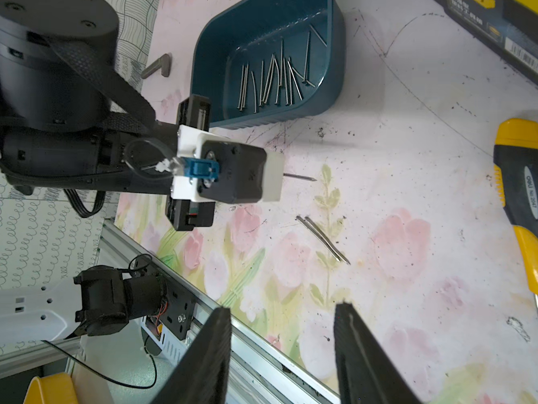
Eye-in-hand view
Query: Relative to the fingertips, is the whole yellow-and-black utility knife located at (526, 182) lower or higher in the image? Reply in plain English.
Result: The whole yellow-and-black utility knife located at (526, 182) is higher in the image.
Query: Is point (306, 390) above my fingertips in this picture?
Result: No.
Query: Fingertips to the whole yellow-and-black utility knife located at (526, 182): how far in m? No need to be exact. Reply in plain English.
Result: Distance from the fingertips to the whole yellow-and-black utility knife: 0.23 m.
